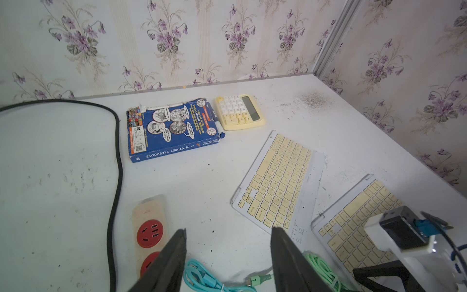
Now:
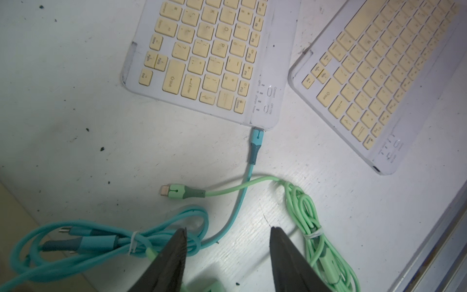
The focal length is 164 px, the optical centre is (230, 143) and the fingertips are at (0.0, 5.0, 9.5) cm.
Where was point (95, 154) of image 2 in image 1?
[209, 233]
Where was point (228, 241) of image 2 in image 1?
out of view
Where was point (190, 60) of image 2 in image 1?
[262, 202]
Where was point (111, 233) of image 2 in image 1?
[212, 279]
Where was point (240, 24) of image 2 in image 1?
[287, 192]
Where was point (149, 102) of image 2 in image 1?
[239, 216]
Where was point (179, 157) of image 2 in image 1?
[248, 250]
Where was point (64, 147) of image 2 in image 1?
[197, 224]
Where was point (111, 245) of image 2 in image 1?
[213, 285]
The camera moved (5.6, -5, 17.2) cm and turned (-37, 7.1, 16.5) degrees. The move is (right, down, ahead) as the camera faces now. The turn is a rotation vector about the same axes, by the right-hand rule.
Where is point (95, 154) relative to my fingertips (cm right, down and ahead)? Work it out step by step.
Match in image 1: (209, 233)
Lens distortion: small
Corrected for the turn = (209, 233) rotated by (37, -7.1, -16.5) degrees = (201, 126)
Shift in x = 201 - 95 = 106 px
Pixels from centre = 201 - 230 = -29 px
Depth = (focal length × move right - pixels from centre × move ahead) / shift = (164 × 5.6 - (-29) × 17.2) / 106 = (918.4 - (-498.8)) / 106 = 1417.2 / 106 = 13.4 cm
Right of the camera = (x - centre x) × depth / focal length = (95 - 230) × 13.4 / 164 = -11.0 cm
Down from the camera = (y - centre y) × depth / focal length = (154 - 143) × 13.4 / 164 = 0.9 cm
From the fingertips = (right, down, depth) - fingertips = (-11.0, 0.9, 13.4) - (0.0, 5.0, 9.5) = (-11.0, -4.1, 3.9) cm
Would the fingertips close on that exact spot? no
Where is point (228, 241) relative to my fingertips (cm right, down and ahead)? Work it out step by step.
Match in image 1: out of view, so can't triangulate
Depth by eye ≈ 14.8 cm
Right of the camera ≈ -0.2 cm
Down from the camera ≈ 8.3 cm
From the fingertips = (right, down, depth) - fingertips = (-0.2, 8.3, 14.8) - (0.0, 5.0, 9.5) = (-0.2, 3.3, 5.3) cm
Would the fingertips close on that exact spot? no
